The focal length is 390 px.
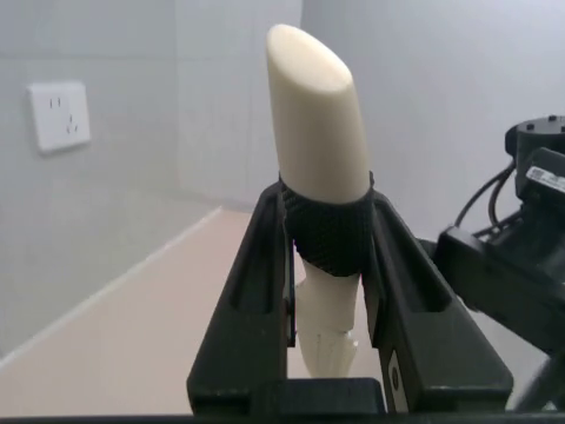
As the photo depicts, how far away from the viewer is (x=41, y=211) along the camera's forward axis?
0.593 m

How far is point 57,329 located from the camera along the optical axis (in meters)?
0.602

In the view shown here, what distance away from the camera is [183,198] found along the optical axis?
3.087ft

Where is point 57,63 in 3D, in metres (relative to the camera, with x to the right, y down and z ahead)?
(-0.316, -0.209, 0.555)

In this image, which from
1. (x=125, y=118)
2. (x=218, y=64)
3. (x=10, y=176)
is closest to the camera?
(x=10, y=176)

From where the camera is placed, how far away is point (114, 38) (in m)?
0.639

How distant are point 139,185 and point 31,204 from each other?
0.236 meters

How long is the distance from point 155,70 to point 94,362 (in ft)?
1.709

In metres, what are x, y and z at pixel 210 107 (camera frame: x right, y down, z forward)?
(-0.173, -0.250, 0.941)

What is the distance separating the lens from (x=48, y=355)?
0.556 m

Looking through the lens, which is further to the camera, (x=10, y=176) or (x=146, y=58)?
(x=146, y=58)

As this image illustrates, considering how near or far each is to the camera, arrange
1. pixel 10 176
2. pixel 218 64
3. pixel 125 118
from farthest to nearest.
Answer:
pixel 218 64, pixel 125 118, pixel 10 176

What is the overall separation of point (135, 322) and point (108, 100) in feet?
1.216

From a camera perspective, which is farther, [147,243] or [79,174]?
[147,243]

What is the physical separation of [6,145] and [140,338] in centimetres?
32.8

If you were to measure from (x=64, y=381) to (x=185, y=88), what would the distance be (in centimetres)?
59.3

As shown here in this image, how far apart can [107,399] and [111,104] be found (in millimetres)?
462

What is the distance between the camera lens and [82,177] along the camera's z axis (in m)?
0.651

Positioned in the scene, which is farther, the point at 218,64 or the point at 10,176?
the point at 218,64

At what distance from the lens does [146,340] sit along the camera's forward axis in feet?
1.973

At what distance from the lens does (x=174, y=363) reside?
56.5cm

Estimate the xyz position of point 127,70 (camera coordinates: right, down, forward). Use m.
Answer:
(-0.268, -0.247, 0.684)

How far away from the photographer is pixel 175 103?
2.712 ft
